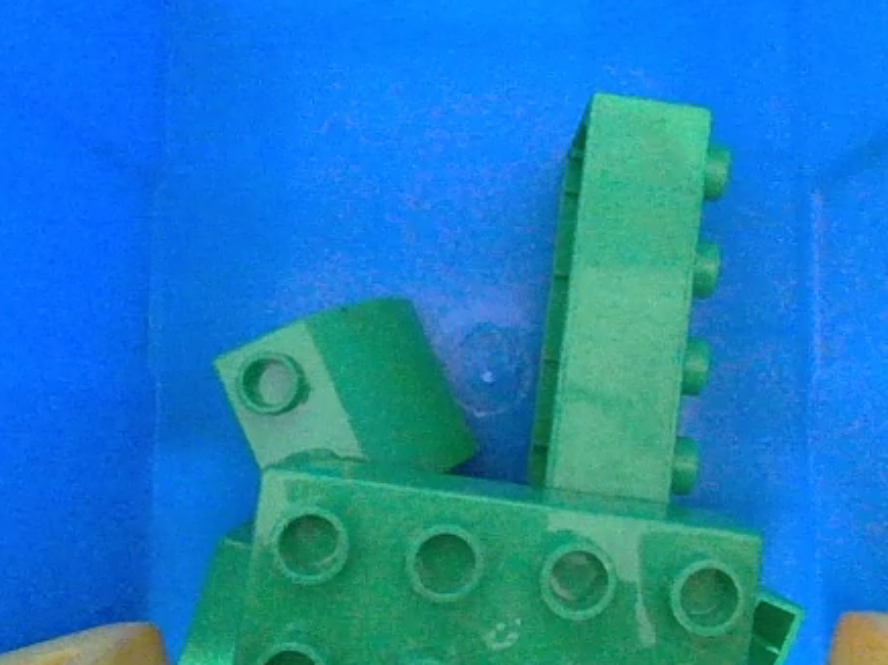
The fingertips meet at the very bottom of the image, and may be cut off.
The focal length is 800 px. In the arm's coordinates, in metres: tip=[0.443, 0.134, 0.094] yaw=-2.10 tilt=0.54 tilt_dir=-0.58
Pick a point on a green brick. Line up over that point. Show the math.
Green brick: at (468, 612)
Going straight down, the gripper lands at: (499, 659)
Error right in the image ≈ -0.003 m
Error up in the image ≈ 0.007 m
Image right, in the arm's axes = (cos(yaw), sin(yaw)) = (cos(-2.10), sin(-2.10)) = (-0.505, -0.863)
Image up, in the arm's axes = (-sin(yaw), cos(yaw)) = (0.863, -0.505)
Move = error right × image right + error up × image up = -0.003 × (-0.505, -0.863) + 0.007 × (0.863, -0.505) = (0.008, -0.001) m
Target = tip + move = (0.443, 0.134) + (0.008, -0.001) = (0.451, 0.133) m
Length of the move = √(0.008² + (-0.001)²) = 0.008 m
Lined up to begin with (within 0.02 m)? 0.008 < 0.02, so yes
